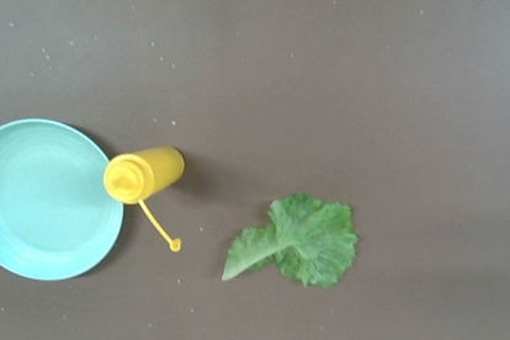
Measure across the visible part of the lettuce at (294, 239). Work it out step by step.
Actual span ≈ 14.7 cm
Opposite edges: (238, 236), (356, 243)
Span in the image = sqrt((356 - 238)^2 + (243 - 236)^2) = 118 px
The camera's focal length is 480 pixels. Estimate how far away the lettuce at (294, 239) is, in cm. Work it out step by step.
Depth = focal length * actual span / span in the image = 480 * 14.7 / 118 = 59.8 cm
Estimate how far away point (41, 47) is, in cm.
56.6
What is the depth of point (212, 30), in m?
0.562
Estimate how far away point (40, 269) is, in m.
0.594
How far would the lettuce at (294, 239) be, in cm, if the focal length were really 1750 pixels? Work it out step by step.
Depth = focal length * actual span / span in the image = 1750 * 14.7 / 118 = 218.0 cm
